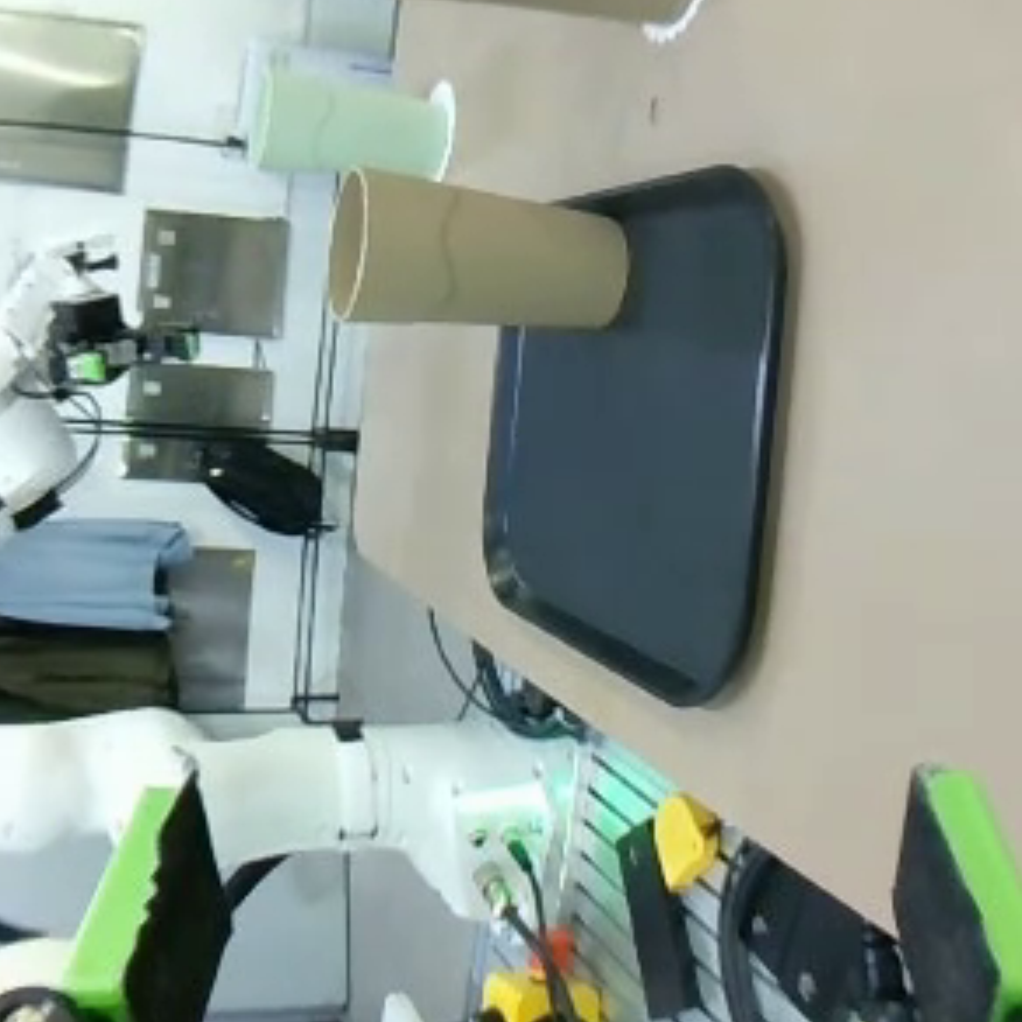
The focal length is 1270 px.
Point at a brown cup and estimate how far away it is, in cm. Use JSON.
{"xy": [421, 246], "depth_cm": 64.9}
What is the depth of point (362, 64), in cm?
446.1
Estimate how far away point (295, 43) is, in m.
4.377
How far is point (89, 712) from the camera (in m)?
4.041
